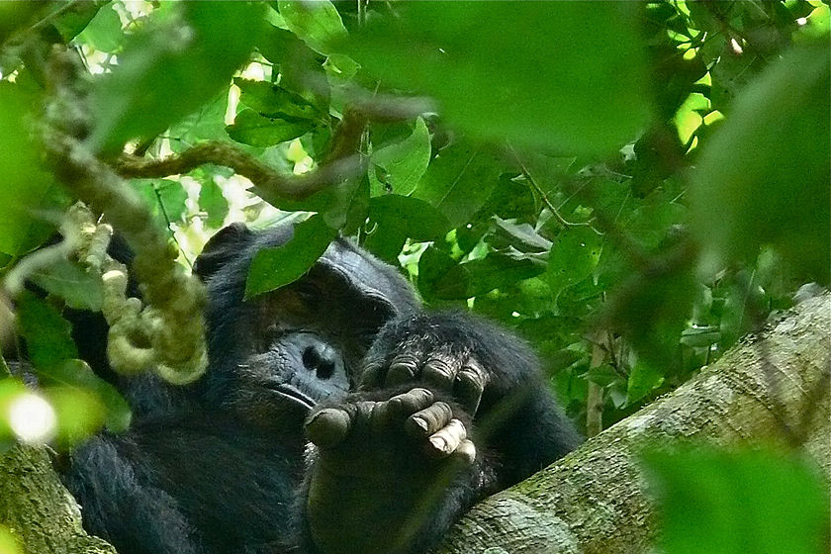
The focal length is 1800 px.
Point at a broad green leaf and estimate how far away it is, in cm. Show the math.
Location: (66, 369)
Endpoints: (21, 296), (113, 430)
Size in the image = √((113 − 21)² + (430 − 296)²) = 163 px
Actual size ≈ 12.4 cm
Distance = focal length × actual size / size in the image = 1800 × 12.4 / 163 = 136.9 cm
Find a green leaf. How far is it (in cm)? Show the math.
Location: (484, 276)
Endpoints: (432, 289), (540, 264)
Size in the image = √((540 − 432)² + (289 − 264)²) = 111 px
Actual size ≈ 11.5 cm
Distance = focal length × actual size / size in the image = 1800 × 11.5 / 111 = 186.5 cm
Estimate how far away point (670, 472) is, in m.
0.801
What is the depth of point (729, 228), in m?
0.818
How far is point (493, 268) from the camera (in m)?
1.858
